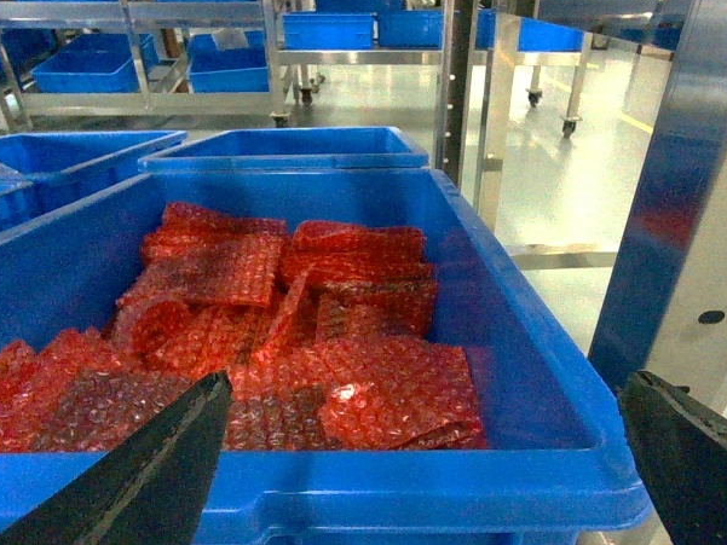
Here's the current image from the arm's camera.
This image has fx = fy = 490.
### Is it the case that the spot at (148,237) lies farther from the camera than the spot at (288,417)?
Yep.

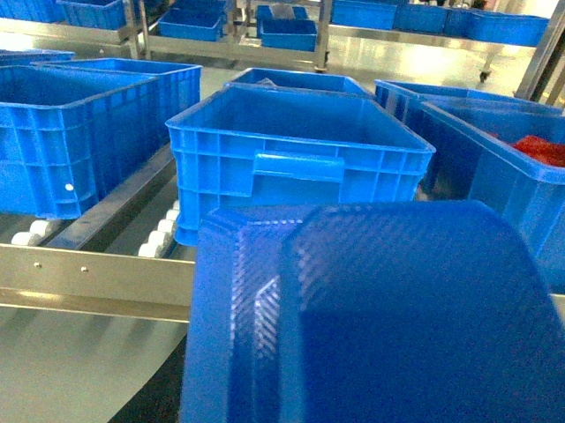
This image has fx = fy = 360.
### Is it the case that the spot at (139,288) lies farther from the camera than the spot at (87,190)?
Nope.

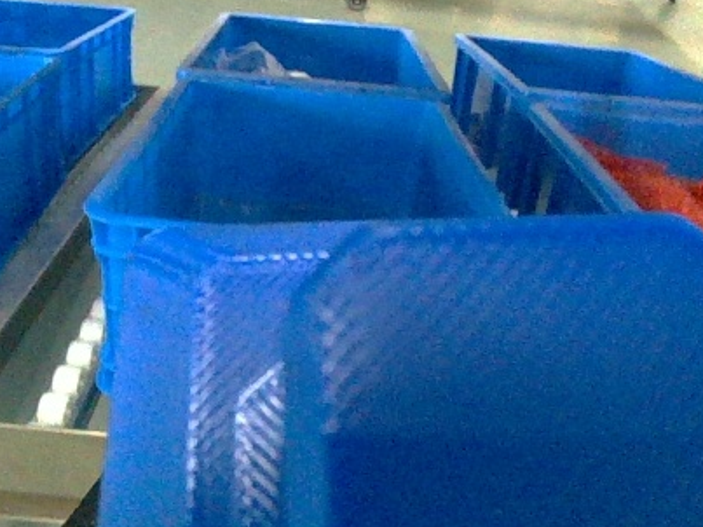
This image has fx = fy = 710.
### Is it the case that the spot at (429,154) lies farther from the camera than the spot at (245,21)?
Nope.

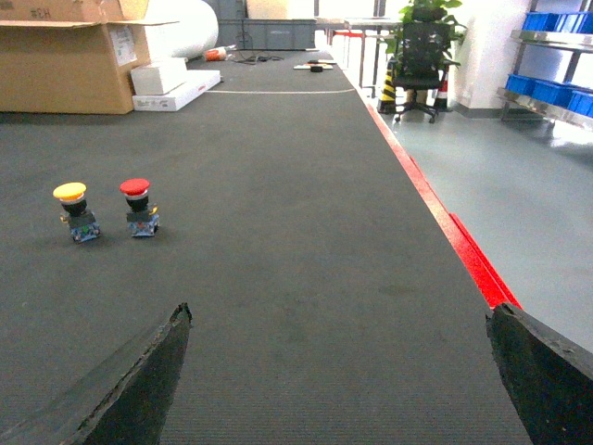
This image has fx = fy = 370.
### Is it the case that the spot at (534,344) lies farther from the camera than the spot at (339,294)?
Nope.

